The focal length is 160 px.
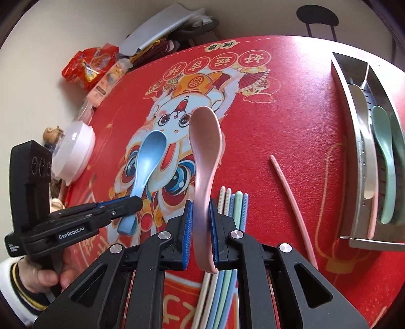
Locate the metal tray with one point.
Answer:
[355,177]

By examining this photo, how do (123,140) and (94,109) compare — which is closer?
(123,140)

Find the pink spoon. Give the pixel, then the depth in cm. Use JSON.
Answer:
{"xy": [206, 152], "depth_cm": 13.0}

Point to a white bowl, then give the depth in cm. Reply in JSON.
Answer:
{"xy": [76, 152], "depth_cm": 33.3}

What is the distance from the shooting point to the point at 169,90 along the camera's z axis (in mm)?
322

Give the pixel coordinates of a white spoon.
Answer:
[370, 160]

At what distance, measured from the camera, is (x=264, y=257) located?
0.209ft

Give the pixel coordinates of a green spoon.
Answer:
[390,173]

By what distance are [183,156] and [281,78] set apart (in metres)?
0.204

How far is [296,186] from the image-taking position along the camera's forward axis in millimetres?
139

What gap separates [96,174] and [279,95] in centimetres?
42.3

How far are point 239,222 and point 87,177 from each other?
1.354 feet

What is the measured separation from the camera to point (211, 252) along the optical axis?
10.2cm

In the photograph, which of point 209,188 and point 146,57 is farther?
point 146,57

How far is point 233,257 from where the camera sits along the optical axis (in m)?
0.066

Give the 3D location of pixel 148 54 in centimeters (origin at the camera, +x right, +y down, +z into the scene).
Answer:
(-25.4, -57.0, 59.5)

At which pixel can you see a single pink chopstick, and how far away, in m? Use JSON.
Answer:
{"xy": [291, 200], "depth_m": 0.133}

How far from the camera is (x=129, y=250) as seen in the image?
6.9 cm

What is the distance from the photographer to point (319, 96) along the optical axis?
158mm

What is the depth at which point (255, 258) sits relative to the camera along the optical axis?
0.193 feet

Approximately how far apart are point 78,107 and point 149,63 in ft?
1.406

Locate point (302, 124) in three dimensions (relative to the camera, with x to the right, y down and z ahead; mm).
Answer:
(127, -54, 159)

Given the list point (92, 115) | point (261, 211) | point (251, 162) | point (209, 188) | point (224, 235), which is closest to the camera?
point (224, 235)
